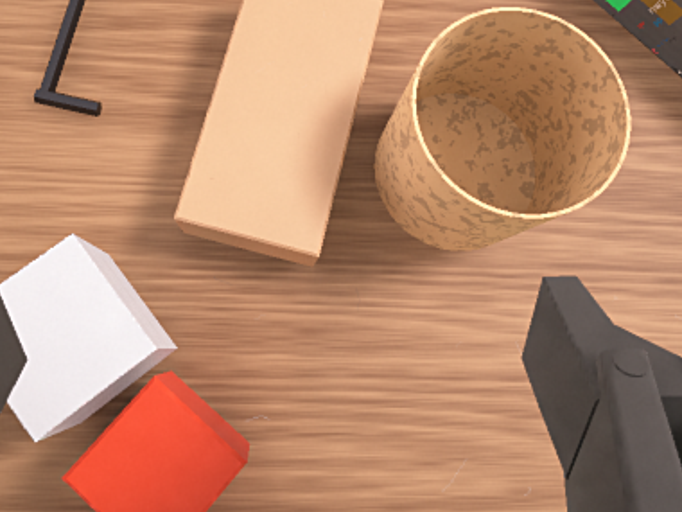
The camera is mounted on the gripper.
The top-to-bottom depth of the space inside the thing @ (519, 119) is 55 mm.
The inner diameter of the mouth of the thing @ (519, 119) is 57 mm.
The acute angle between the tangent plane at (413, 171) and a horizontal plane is 90°.
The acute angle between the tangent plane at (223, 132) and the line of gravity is 90°.
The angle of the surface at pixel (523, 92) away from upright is 0°.
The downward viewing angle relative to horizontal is 79°.
